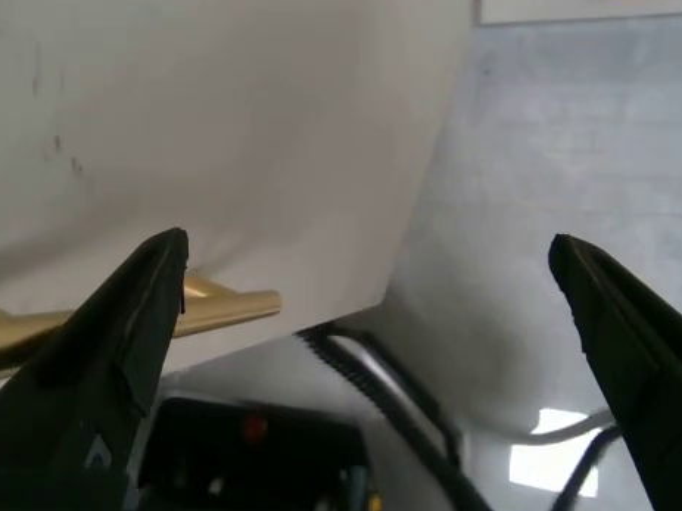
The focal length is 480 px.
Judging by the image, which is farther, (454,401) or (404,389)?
(454,401)

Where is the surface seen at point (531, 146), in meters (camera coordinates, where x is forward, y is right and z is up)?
(0.721, 0.284, 0.163)

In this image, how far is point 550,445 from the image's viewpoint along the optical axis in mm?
712

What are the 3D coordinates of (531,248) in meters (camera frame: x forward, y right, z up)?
(0.724, 0.285, 0.011)

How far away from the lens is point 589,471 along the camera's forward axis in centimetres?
64.5

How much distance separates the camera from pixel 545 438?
2.343ft

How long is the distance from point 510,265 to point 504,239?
41 millimetres

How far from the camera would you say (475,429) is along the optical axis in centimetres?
74.3

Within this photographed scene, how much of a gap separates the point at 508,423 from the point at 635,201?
0.38 meters

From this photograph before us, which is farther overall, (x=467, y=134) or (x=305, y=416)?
(x=467, y=134)

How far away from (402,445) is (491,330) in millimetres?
283

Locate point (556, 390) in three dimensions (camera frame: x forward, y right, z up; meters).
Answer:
(0.711, 0.318, -0.201)

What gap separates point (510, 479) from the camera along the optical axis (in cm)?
72.9

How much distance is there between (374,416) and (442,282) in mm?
292

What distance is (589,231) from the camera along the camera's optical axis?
0.71 m

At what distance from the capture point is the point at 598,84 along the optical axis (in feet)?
2.27

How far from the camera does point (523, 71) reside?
71.5 centimetres

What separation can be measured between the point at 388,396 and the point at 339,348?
2.94 inches

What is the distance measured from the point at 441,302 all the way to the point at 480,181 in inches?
7.75

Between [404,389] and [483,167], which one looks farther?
[483,167]

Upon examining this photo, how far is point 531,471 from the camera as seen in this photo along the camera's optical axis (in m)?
0.72
